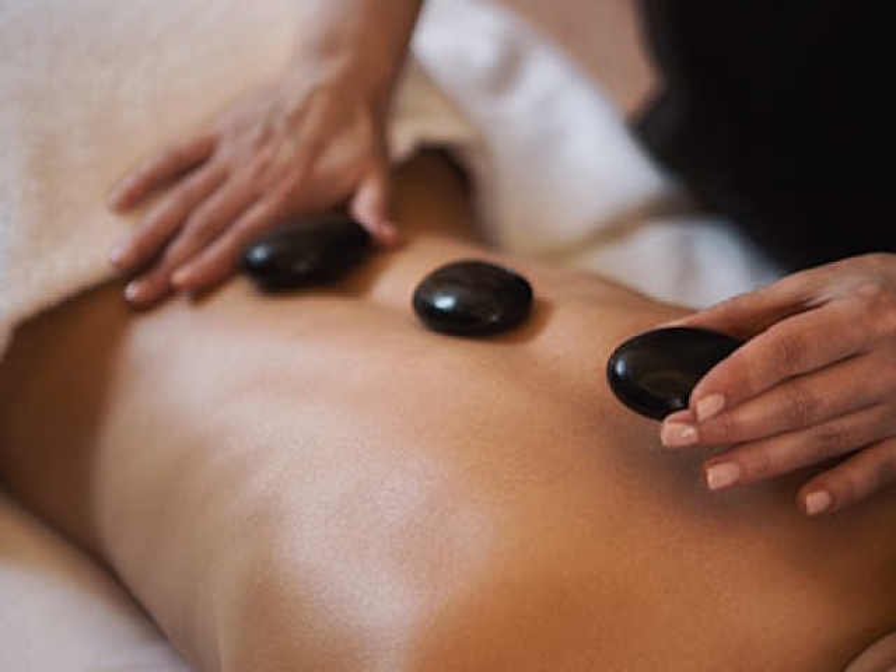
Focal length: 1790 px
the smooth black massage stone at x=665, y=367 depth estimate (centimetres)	77.8
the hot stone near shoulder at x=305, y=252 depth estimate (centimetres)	97.4
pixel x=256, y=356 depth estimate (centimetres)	91.4
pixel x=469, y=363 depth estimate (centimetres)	86.2
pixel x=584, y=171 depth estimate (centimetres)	122.4
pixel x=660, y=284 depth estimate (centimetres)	115.7
